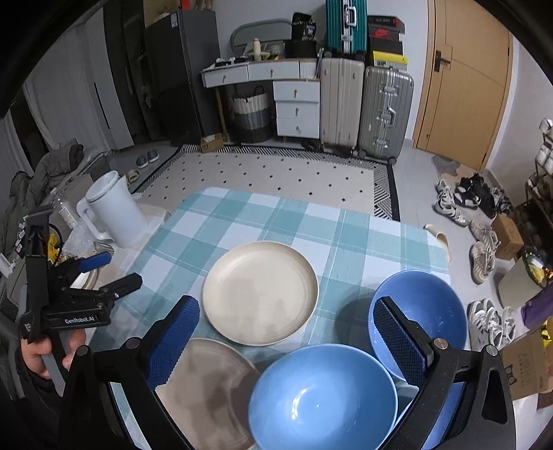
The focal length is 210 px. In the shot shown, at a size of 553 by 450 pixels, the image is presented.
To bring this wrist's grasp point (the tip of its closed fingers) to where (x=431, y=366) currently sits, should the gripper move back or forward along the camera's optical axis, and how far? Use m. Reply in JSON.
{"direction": "back", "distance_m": 0.071}

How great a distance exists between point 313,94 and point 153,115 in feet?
6.721

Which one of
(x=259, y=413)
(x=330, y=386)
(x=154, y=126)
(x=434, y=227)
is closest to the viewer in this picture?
(x=259, y=413)

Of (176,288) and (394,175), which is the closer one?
(176,288)

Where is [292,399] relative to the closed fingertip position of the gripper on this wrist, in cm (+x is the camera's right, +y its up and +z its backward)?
(0.7, -21.3, -12.8)

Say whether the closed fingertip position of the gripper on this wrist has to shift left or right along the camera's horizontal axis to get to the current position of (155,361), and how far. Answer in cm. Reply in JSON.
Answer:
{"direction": "left", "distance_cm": 5.7}

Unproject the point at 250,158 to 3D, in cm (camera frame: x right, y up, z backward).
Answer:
(-32.0, 69.6, -174.1)

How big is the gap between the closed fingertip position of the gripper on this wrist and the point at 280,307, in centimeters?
25.9

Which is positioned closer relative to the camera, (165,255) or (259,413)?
(259,413)

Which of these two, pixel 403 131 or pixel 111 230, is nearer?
pixel 111 230

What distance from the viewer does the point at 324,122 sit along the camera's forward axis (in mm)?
1588

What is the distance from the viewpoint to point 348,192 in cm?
137.8

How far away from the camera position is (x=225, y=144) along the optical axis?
1.990 m

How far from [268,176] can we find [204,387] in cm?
146.2

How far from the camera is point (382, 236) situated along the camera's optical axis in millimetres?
466

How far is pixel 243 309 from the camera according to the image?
373mm

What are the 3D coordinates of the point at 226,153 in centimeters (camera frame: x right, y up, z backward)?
(-58.1, 80.6, -184.9)

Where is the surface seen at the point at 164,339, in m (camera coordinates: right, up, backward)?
(-0.056, -0.046, -0.076)

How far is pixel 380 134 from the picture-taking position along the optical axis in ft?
4.816

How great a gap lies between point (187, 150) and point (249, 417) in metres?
2.428

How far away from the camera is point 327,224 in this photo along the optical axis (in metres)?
0.500

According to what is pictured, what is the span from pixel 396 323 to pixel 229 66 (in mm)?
2076

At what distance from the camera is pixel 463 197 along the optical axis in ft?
4.089

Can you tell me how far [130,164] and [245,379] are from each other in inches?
112.62

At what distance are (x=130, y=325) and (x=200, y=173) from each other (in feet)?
5.114

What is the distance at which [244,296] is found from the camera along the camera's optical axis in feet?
1.279

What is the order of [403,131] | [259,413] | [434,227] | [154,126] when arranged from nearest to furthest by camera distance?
[259,413] < [434,227] < [403,131] < [154,126]
